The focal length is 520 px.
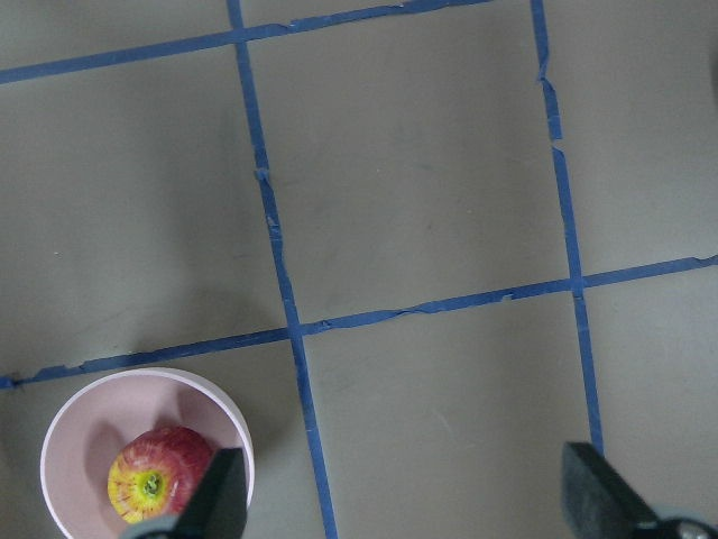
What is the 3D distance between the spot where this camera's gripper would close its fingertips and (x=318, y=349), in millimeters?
273

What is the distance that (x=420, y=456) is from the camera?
43.8cm

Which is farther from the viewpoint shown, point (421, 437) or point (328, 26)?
point (421, 437)

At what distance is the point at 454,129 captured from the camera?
41.6 centimetres

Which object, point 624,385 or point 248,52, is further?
point 624,385

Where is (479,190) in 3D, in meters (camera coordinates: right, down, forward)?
(0.092, -0.061, 0.421)

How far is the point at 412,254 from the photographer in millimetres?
423

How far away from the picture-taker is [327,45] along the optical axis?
1.337 feet

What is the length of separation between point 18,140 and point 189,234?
151 mm

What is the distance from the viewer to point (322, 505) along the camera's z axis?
43.9 cm

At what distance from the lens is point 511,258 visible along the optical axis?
42.6 centimetres

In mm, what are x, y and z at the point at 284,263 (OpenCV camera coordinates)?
(-66, -2, 421)

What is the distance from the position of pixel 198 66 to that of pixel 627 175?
1.167ft

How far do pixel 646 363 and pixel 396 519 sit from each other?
9.84 inches

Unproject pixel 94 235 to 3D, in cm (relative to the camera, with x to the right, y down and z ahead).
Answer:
(-21.7, -2.5, 41.5)

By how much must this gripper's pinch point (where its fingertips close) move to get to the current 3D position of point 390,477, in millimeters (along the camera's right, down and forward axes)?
(11, 119, 279)

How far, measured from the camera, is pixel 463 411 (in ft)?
1.428

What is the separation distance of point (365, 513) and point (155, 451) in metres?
0.184

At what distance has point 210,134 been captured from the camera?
41.1 cm

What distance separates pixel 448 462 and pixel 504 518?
0.233 feet

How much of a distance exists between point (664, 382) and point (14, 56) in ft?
1.938

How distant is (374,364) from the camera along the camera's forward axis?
43.0 cm

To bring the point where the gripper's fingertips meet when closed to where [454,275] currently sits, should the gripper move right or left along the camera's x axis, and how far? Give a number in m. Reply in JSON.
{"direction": "right", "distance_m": 0.062}

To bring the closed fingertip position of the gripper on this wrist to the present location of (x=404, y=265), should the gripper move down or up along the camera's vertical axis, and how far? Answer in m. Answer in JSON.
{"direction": "up", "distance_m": 0.060}
